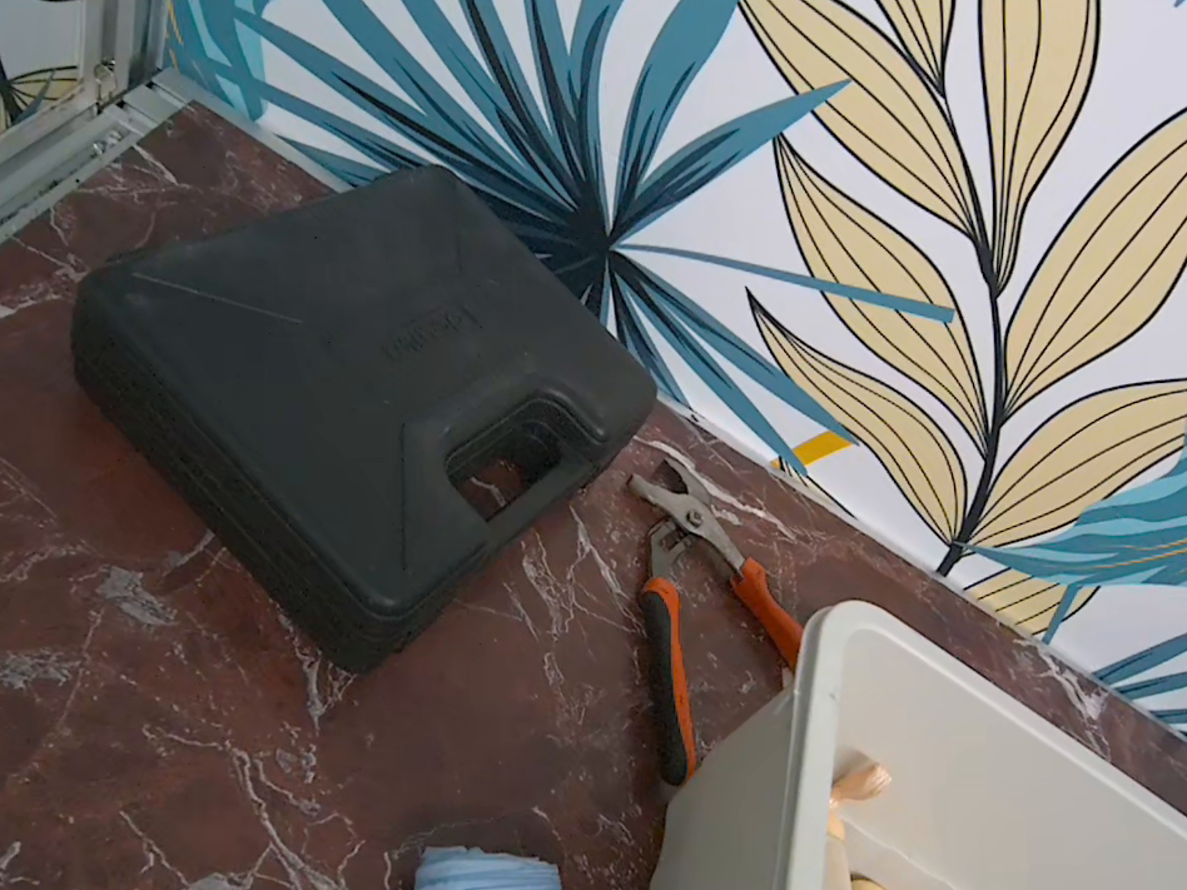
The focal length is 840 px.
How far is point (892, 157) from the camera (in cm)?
48.3
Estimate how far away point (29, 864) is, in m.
0.285
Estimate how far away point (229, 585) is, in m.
0.370
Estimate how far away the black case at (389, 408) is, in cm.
36.8
